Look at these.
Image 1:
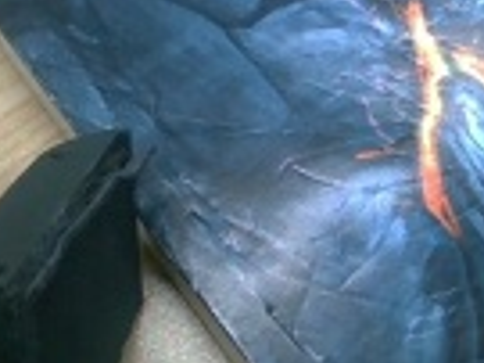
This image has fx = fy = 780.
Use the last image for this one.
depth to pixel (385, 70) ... 11 cm
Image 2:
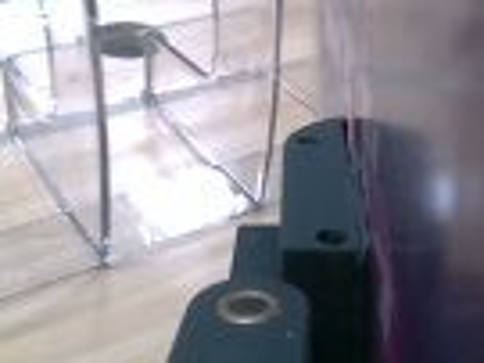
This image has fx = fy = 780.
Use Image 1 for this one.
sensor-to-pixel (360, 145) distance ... 12 cm
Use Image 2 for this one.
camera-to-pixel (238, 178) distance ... 40 cm
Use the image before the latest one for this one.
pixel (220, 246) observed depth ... 11 cm
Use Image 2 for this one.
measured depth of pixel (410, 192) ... 7 cm
